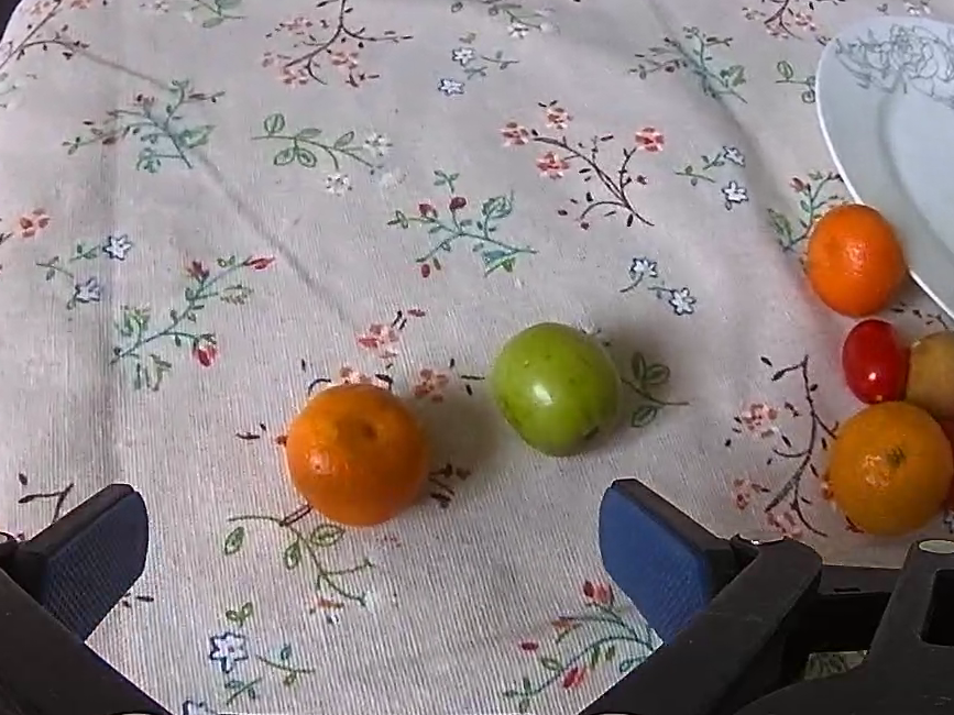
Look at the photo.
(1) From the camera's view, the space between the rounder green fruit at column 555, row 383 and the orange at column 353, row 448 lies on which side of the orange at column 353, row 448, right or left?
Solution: right
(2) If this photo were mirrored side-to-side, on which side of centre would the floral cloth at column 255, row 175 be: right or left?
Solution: right
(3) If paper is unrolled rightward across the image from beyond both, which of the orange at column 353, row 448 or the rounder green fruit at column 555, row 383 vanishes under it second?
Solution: the rounder green fruit
